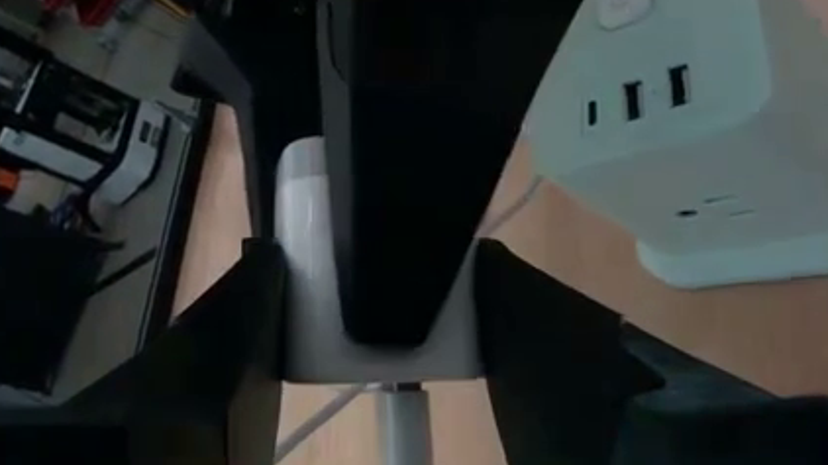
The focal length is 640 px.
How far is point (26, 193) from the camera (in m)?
3.643
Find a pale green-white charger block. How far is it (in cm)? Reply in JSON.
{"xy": [713, 93], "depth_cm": 15.5}
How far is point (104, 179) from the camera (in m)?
3.548
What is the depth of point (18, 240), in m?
3.271
